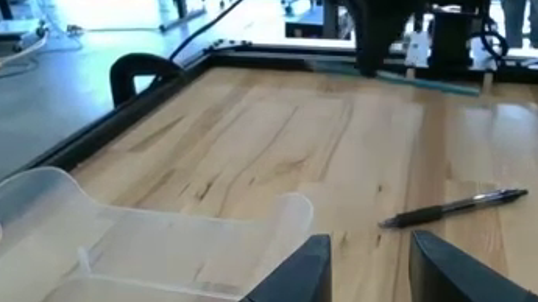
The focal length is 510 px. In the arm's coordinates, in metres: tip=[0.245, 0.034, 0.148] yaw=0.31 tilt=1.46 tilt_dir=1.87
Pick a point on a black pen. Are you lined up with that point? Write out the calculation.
Black pen: pixel (426, 215)
Going straight down, the gripper lands: below the image
Offset right in the image: about 0.077 m
Offset up in the image: about 0.262 m
Image right, in the arm's axes = (cos(yaw), sin(yaw)) = (cos(0.31), sin(0.31)) = (0.952, 0.305)
Image up, in the arm's axes = (-sin(yaw), cos(yaw)) = (-0.305, 0.952)
Move = offset right * image right + offset up * image up = 0.077 * (0.952, 0.305) + 0.262 * (-0.305, 0.952) = (-0.007, 0.273) m
Target = tip + move = (0.245, 0.034) + (-0.007, 0.273) = (0.238, 0.307) m
Distance to move = sqrt((-0.007)^2 + 0.273^2) = 0.273 m
Lined up (within 0.02 m)? 0.273 >= 0.02, so no
